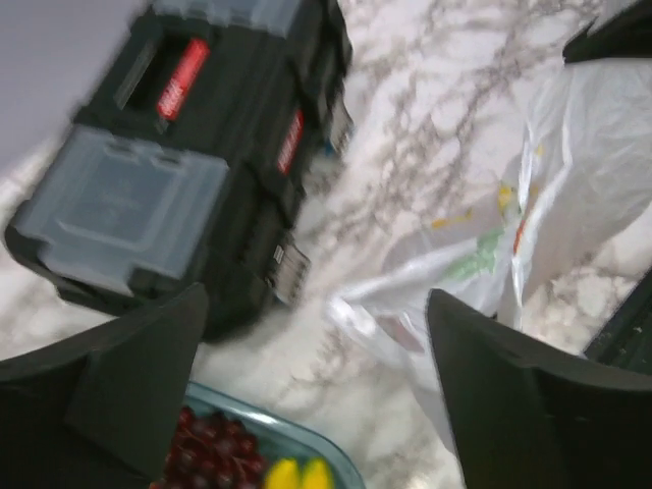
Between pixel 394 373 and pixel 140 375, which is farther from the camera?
pixel 394 373

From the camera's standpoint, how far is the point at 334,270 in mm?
510

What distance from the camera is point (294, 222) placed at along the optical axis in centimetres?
42.7

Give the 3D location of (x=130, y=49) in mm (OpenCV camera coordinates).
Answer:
(-189, -191, 378)

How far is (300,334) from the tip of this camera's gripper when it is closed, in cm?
34.4

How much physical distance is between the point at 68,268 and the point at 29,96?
37.8 cm

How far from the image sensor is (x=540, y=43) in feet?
2.109

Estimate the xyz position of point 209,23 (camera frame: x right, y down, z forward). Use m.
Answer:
(-0.117, -0.220, 0.386)

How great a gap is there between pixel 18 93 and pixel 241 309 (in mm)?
446

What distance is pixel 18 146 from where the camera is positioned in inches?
22.29

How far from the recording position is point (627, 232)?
52.0cm

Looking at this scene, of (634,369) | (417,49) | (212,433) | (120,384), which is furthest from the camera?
(417,49)

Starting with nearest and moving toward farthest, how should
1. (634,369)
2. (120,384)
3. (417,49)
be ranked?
(120,384) → (634,369) → (417,49)

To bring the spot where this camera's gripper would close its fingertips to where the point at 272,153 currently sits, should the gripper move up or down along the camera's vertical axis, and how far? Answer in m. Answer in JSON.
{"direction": "up", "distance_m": 0.110}

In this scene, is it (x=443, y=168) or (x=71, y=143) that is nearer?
(x=71, y=143)

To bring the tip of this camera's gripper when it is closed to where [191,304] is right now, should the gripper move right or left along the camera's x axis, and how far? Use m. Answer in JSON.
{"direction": "left", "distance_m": 0.040}

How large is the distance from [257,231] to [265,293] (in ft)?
0.200

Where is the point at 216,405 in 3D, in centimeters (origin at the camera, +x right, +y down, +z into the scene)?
(-10.6, 14.8, 37.4)

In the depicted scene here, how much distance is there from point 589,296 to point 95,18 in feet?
2.392

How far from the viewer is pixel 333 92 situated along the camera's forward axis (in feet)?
1.582

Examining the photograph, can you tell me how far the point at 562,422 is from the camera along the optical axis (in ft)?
0.204

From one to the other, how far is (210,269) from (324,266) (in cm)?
22.2

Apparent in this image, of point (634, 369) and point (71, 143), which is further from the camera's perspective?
point (634, 369)

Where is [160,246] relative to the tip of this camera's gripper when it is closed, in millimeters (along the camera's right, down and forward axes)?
(-121, -21, 152)

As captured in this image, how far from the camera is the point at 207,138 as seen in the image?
336mm

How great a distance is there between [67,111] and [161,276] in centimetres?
44.8

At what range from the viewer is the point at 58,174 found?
0.327m
